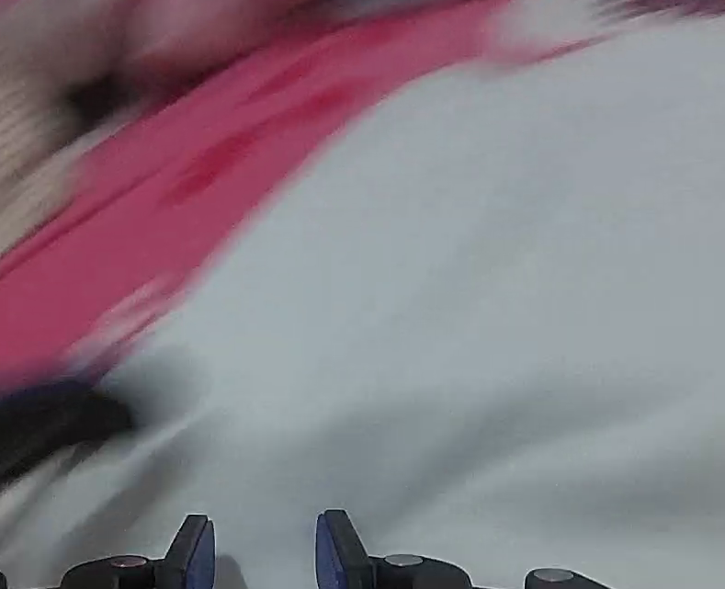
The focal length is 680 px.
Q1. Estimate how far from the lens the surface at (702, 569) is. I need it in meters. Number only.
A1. 0.122

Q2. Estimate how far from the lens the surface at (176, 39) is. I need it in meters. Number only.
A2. 0.508

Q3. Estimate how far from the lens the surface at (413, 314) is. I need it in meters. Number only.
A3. 0.213

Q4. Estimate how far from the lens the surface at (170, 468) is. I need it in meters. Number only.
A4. 0.198

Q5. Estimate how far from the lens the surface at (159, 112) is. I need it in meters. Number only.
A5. 0.566

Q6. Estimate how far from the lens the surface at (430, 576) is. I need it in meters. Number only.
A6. 0.090

